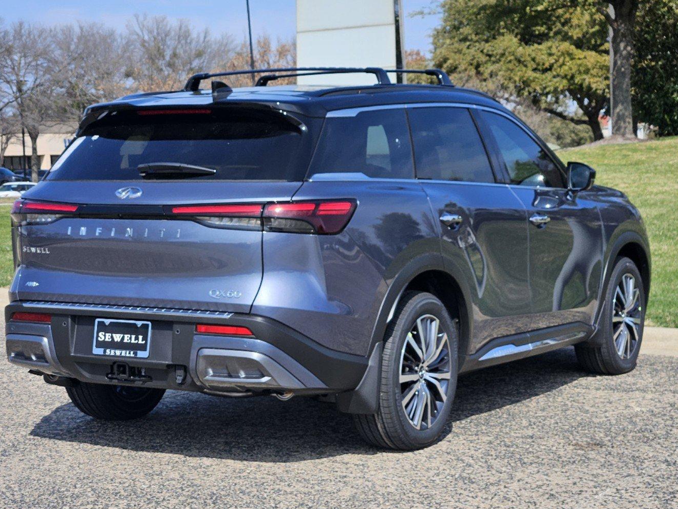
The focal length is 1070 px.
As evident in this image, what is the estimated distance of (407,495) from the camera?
4.63m

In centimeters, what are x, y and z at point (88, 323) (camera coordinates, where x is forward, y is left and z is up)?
(496, 116, -32)

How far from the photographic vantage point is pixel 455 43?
175 feet

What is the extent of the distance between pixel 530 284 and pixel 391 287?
150 cm

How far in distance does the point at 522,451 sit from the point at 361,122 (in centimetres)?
183

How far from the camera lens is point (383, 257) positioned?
4.99 metres

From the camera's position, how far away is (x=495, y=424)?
601cm

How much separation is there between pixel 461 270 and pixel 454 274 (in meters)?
0.08

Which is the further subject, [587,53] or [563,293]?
[587,53]

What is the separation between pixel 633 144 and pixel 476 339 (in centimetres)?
2384

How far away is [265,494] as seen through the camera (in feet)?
15.3

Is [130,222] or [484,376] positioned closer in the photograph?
[130,222]

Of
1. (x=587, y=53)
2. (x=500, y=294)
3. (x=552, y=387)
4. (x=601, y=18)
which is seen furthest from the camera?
(x=587, y=53)

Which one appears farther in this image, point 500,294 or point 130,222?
point 500,294

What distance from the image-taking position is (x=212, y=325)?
185 inches

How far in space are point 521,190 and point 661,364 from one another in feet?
7.57

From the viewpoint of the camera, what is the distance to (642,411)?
20.6 ft

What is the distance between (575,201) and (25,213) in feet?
11.4

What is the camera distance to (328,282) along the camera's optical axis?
475 centimetres

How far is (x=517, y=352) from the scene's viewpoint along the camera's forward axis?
20.3 feet

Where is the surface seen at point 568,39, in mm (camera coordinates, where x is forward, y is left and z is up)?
(46707, -9923, 9302)

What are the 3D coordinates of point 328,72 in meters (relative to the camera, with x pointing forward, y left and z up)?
(5.91, 0.06, 1.00)

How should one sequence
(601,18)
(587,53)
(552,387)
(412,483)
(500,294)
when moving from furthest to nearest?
1. (587,53)
2. (601,18)
3. (552,387)
4. (500,294)
5. (412,483)
